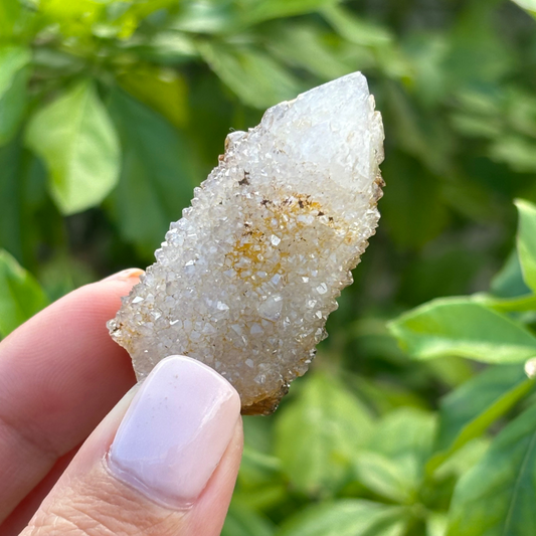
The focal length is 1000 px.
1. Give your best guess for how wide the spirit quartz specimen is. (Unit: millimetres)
19 millimetres
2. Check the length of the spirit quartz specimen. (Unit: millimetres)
42 millimetres
